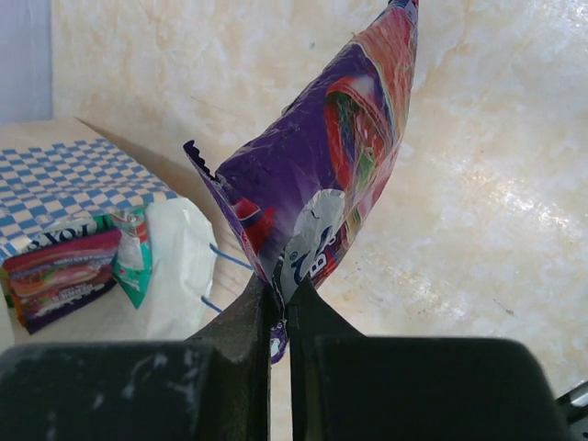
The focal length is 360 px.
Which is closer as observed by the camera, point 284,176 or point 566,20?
point 284,176

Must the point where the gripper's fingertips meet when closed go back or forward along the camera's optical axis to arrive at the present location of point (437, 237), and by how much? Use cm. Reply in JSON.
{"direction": "forward", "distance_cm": 17.6}

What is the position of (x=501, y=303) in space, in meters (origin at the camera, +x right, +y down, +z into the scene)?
(0.187, 0.072, 0.321)

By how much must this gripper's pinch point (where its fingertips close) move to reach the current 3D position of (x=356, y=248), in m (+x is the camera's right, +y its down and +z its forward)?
(0.068, 0.005, 0.219)

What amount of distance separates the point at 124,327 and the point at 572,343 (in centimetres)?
54.1

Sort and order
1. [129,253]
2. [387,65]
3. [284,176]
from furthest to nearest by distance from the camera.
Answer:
[129,253] > [387,65] > [284,176]

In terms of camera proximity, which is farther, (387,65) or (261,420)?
(387,65)

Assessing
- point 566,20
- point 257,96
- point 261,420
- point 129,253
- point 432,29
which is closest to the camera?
point 261,420

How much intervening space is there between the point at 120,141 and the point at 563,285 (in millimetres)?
511

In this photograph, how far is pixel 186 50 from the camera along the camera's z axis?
0.373 m

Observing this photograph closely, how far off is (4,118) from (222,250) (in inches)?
14.75

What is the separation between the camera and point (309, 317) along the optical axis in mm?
90

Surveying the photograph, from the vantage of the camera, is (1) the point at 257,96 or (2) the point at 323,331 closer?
(2) the point at 323,331

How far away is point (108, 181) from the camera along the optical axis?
1.195 feet

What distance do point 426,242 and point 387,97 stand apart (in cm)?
20.4

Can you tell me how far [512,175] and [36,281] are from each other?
1.707ft

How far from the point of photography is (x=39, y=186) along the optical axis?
33.8 centimetres

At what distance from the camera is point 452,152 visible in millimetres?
292

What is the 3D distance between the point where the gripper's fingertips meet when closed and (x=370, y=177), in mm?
54

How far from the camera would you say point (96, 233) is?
0.457 m

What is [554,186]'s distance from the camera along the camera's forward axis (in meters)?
0.267

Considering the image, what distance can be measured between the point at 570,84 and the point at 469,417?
0.965 ft

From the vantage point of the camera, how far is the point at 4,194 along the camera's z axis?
32.1 centimetres

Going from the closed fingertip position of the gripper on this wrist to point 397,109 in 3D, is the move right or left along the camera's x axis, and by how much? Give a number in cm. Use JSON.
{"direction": "right", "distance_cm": 5.2}

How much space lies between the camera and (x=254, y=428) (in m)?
0.060

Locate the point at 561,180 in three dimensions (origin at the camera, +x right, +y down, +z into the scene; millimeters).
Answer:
(199, -32, 264)

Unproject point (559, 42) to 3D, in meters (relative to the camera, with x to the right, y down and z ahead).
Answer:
(0.176, -0.120, 0.236)
